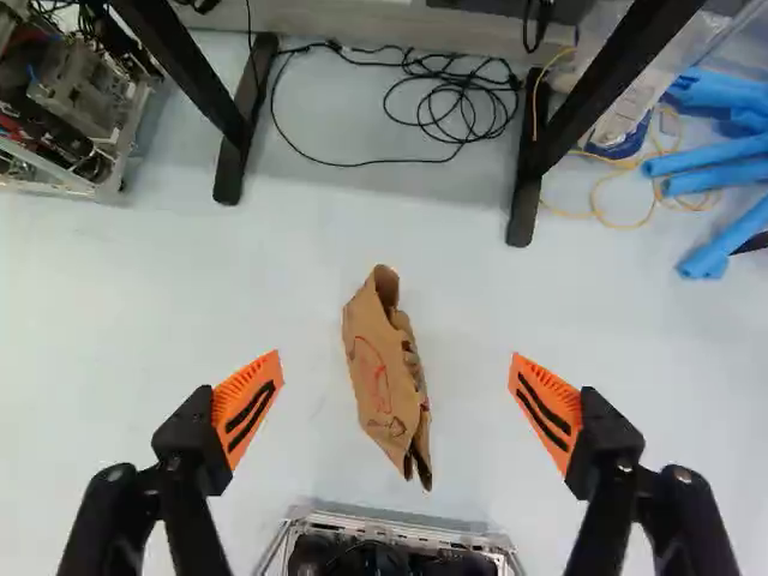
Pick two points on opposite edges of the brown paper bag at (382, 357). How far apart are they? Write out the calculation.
Physical span ≈ 35.9 cm
Opposite edges: (367, 280), (408, 479)
Span in the image = √((408 - 367)² + (479 - 280)²) = 203 px
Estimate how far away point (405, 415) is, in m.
0.541
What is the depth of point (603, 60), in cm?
49.6
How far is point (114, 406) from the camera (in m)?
0.816
